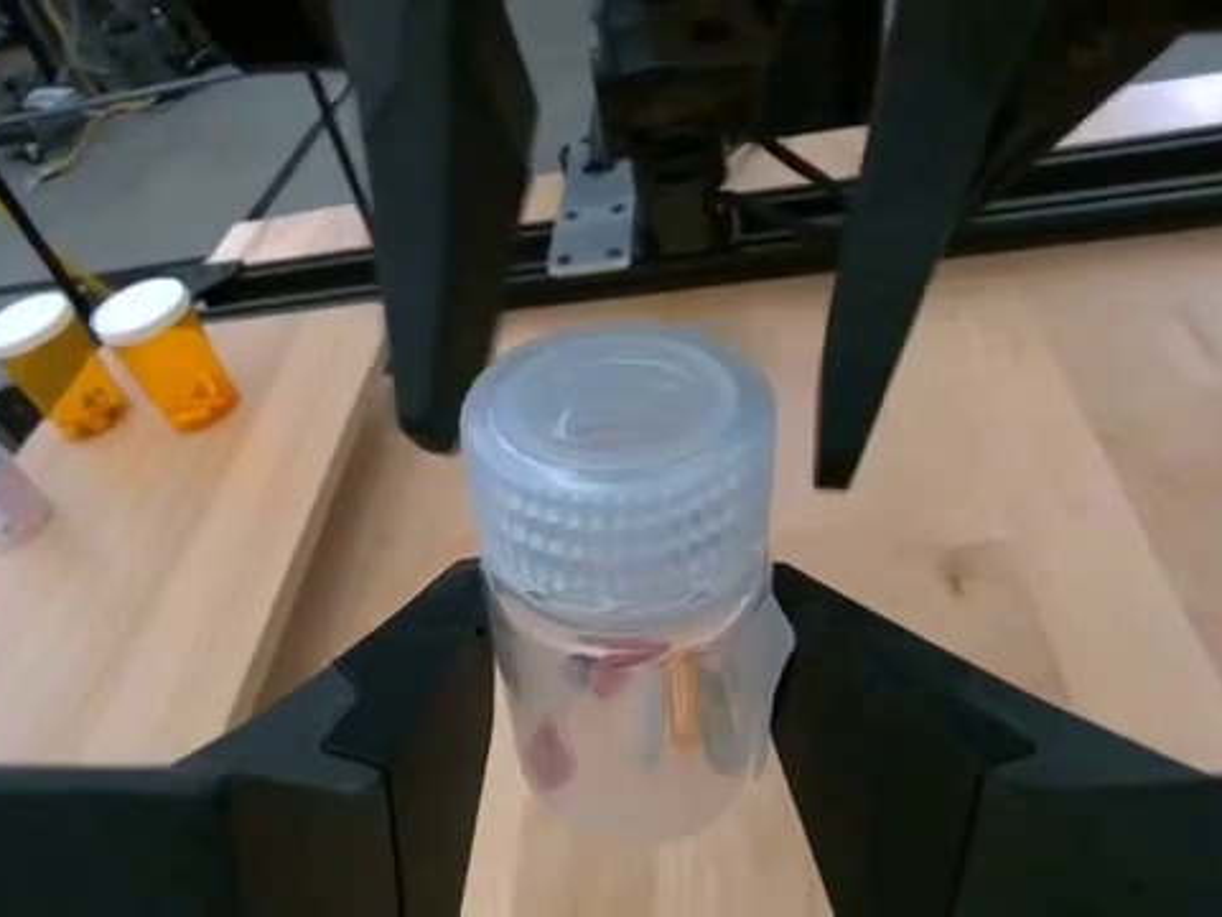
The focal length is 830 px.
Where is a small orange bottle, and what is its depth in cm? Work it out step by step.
Position in the image: (143, 322)
Edges: (130, 289), (200, 428)
Size in the image = sqrt((200 - 130)**2 + (428 - 289)**2) = 156 px
Actual size ~ 7.3 cm
Depth = focal length * actual size / size in the image = 830 * 7.3 / 156 = 38.8 cm
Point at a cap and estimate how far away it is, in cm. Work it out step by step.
Position in the image: (619, 416)
Edges: (474, 494), (771, 450)
Size in the image = sqrt((771 - 474)**2 + (494 - 450)**2) = 300 px
Actual size ~ 2.7 cm
Depth = focal length * actual size / size in the image = 830 * 2.7 / 300 = 7.5 cm
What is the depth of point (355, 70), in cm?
9.4
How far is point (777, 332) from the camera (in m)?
0.447
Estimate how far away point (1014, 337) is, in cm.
40.6
